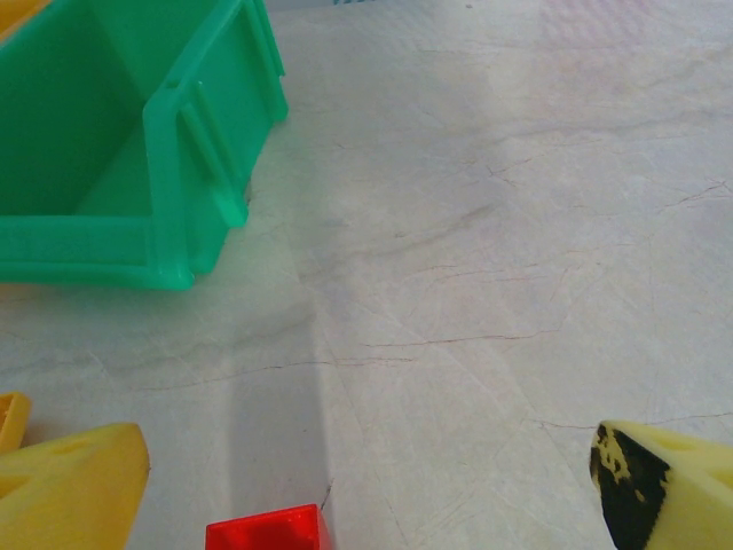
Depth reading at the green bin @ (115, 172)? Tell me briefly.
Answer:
About 27.3 cm.
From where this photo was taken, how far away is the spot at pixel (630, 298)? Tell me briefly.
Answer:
Close to 17.2 cm.
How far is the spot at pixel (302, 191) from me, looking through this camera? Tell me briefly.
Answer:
It's about 24.0 cm away.
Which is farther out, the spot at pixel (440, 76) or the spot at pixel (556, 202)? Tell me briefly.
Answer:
That's the spot at pixel (440, 76).
